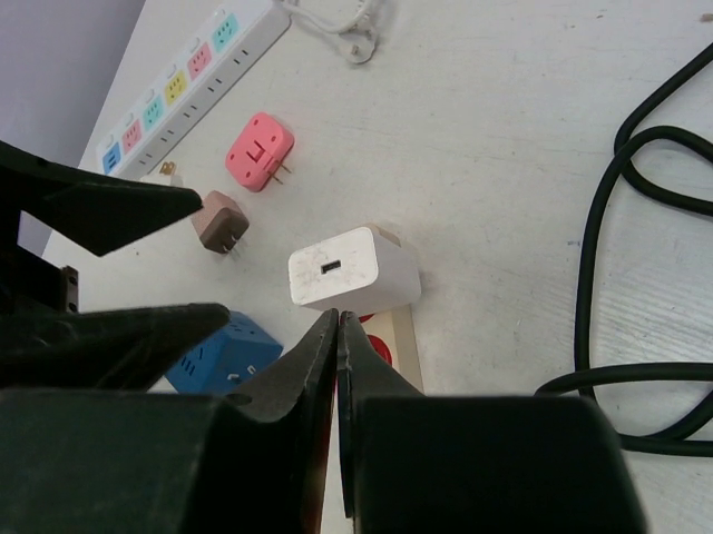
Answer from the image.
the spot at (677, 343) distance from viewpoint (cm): 21
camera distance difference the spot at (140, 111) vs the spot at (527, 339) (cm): 26
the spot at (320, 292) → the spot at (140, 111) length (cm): 42
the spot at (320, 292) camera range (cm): 23
